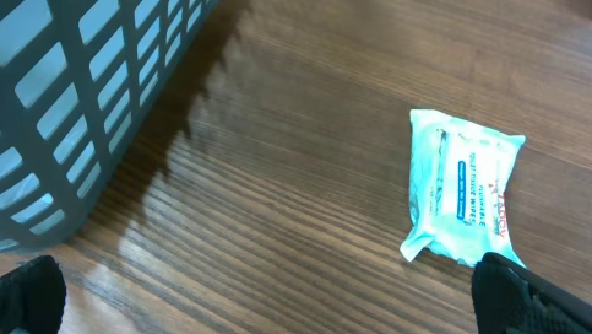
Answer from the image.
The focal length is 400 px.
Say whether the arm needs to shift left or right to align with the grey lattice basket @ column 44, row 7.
left
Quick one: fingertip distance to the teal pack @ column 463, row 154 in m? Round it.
0.23
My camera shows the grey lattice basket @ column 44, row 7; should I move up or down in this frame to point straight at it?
up
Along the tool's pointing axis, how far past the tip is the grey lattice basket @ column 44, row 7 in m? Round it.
0.06
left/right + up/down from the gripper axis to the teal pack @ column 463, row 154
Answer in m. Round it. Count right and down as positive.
(0.14, 0.06)
